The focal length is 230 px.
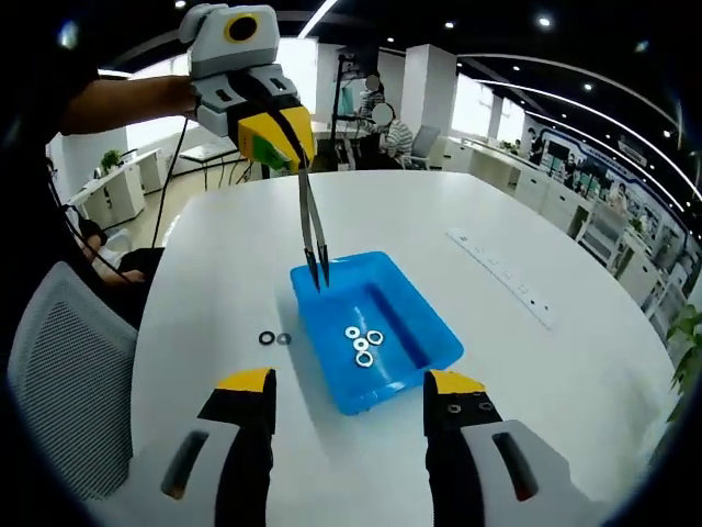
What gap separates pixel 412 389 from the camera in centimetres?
20.6

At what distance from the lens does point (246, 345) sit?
23.0cm

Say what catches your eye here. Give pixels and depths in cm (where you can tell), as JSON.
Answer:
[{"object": "table washers", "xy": [281, 339], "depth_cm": 24.2}, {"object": "container", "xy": [320, 344]}, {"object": "tweezers", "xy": [306, 220]}]

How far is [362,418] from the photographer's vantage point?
0.591 feet

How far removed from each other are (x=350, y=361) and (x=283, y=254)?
0.705 feet

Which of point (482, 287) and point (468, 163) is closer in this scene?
point (482, 287)

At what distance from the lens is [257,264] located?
1.119ft

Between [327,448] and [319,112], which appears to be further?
[319,112]

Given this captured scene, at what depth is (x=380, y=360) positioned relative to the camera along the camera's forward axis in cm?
22.9

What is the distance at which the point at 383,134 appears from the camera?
2029mm

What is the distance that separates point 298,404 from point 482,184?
3.434ft

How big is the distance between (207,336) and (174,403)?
95 millimetres

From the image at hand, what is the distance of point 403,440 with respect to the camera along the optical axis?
16.3 centimetres

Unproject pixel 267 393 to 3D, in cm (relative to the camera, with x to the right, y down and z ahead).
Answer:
(-3.6, 5.2, 8.3)

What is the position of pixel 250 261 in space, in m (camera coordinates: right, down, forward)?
(-0.162, -0.011, 0.345)

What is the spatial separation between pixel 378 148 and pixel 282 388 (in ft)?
7.725

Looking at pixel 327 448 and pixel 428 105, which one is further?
pixel 428 105

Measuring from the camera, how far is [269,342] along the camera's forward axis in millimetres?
238
